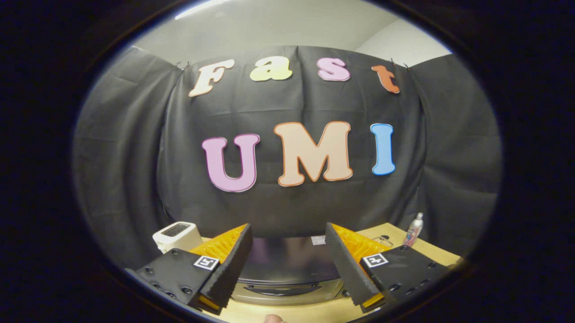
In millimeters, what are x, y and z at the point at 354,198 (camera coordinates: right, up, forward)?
(322, -180, 677)

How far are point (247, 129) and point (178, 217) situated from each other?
0.727 m

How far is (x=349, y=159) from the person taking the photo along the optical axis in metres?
0.659

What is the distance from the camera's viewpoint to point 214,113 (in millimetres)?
619

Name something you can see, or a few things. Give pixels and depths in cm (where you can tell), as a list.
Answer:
- light wooden table [431, 251]
- toaster oven [287, 273]: 36.0 cm

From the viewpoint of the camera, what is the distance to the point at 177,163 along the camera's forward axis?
0.625 metres

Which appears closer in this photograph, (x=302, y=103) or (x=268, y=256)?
(x=268, y=256)

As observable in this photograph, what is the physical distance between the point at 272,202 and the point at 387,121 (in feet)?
2.596

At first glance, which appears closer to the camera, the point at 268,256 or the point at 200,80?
the point at 268,256

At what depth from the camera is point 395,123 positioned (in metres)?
0.659

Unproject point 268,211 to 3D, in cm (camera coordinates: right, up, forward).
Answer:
(-10.2, -23.8, 65.9)

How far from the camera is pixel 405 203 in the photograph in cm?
71.6

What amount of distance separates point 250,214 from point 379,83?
1127 millimetres

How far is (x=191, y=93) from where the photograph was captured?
0.606 metres

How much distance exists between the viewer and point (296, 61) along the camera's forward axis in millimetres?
605

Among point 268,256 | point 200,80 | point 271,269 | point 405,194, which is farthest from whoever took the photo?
point 405,194

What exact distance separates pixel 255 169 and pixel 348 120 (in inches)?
20.35

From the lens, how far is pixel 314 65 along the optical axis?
612 millimetres
